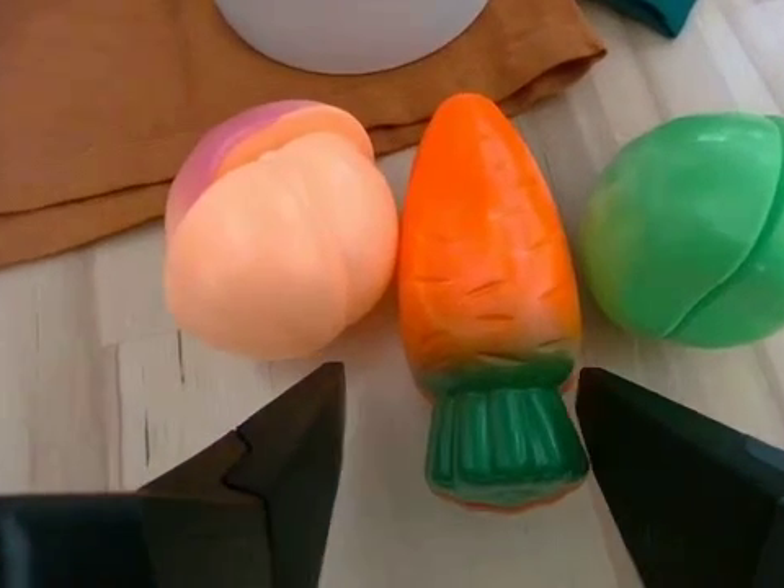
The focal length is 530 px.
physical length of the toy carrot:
4 inches.
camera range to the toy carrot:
4 inches.
